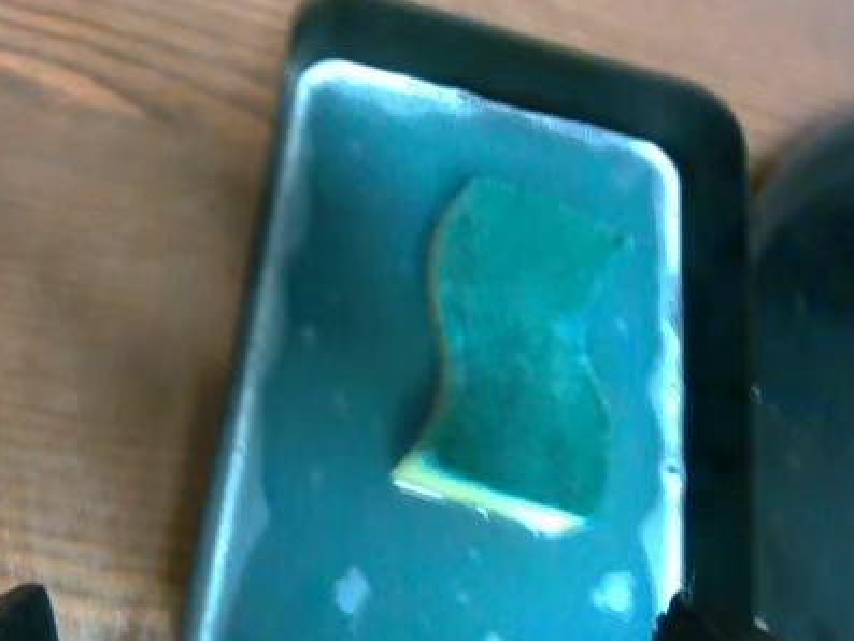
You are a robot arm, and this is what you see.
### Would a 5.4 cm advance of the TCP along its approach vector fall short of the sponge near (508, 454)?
Yes.

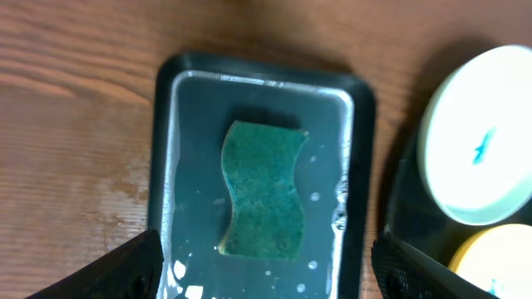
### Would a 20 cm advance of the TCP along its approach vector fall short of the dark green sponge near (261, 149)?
No.

